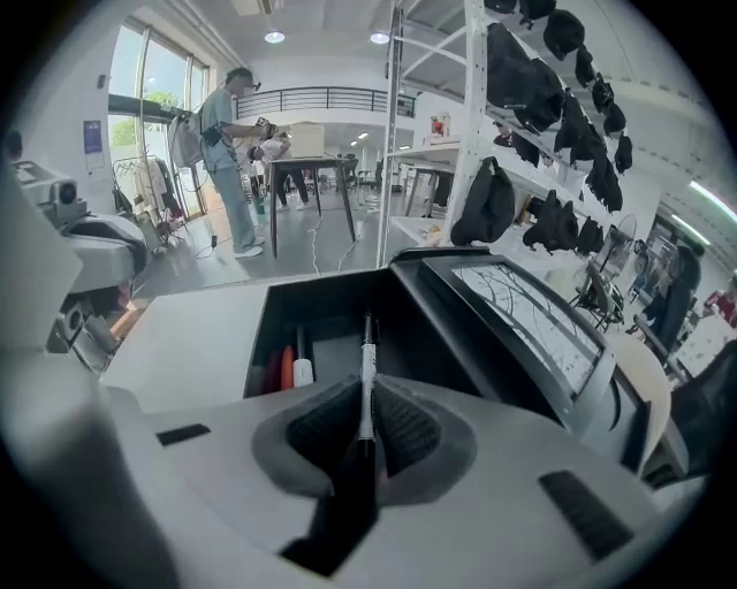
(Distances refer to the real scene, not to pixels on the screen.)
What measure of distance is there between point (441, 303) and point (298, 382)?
124mm

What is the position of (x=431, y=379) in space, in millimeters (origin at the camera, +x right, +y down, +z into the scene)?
(45, 62, 111)

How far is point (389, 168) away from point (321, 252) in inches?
35.13

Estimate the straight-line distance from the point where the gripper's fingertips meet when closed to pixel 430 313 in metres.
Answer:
0.063

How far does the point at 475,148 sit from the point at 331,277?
47.3cm

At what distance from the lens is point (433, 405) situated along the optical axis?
0.199 feet

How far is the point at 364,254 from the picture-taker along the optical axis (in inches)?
57.72

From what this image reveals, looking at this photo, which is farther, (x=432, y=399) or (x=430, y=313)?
(x=430, y=313)

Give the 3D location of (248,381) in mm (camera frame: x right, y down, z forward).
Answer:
(-67, 51, 80)

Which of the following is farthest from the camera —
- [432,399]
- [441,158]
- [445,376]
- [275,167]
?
[275,167]

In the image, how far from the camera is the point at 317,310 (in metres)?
0.175

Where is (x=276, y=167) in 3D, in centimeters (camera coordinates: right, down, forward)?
(-66.6, -91.3, 102.7)

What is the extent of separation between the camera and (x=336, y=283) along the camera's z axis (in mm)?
165

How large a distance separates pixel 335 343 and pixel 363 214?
263.5cm

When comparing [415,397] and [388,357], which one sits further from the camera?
[388,357]

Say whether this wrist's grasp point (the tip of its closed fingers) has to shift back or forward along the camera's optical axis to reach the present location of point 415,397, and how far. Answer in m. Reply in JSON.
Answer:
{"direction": "back", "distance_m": 0.036}

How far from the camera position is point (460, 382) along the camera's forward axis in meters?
0.085

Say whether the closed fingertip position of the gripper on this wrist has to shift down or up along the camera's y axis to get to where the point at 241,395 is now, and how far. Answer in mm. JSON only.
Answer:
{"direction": "down", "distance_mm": 38}

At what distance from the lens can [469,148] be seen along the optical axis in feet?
1.028

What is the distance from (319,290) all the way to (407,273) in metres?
0.084

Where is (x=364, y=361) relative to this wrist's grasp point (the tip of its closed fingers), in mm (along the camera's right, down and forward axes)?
(4, 2, 23)

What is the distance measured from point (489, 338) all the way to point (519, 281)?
9.5cm

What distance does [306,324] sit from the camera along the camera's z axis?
0.584 ft

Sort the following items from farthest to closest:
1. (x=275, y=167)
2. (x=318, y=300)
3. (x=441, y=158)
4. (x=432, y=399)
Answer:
(x=275, y=167)
(x=441, y=158)
(x=318, y=300)
(x=432, y=399)

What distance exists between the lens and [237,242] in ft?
4.372

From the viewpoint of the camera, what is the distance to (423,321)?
0.119 meters

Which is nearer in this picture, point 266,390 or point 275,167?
point 266,390
